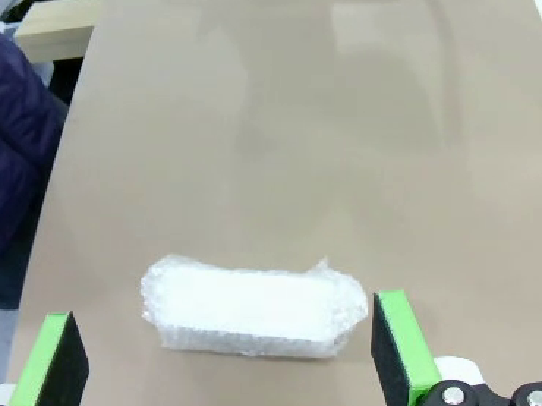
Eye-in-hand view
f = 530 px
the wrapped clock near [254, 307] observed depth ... 0.400 meters
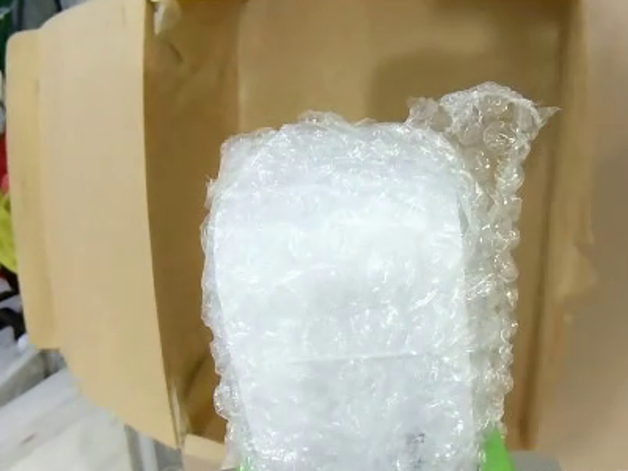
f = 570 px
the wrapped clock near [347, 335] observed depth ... 0.100 meters
